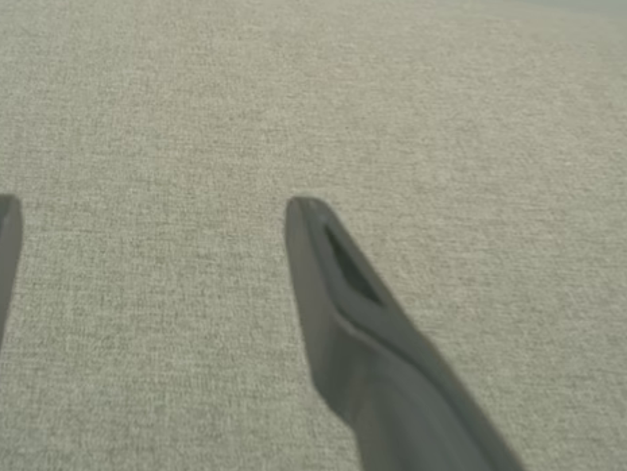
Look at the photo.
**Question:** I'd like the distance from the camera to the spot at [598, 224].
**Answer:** About 0.292 m.

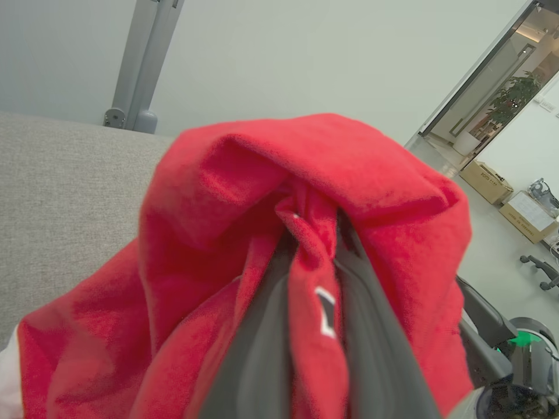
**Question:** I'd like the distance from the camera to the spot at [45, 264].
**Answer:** About 0.215 m.

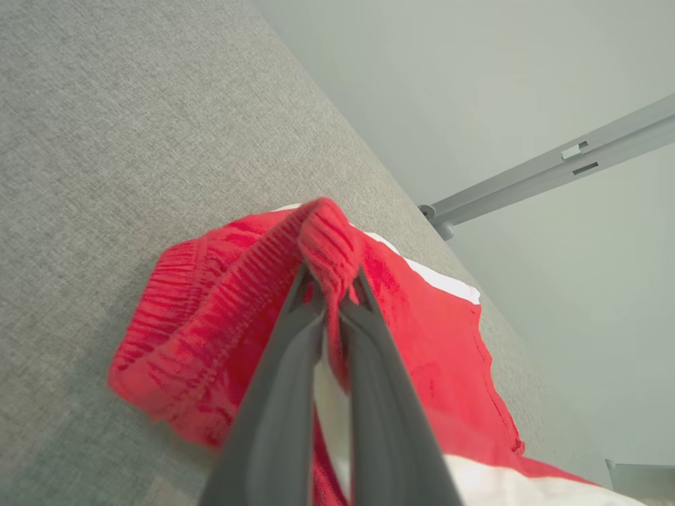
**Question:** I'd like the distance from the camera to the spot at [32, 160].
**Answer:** About 0.125 m.

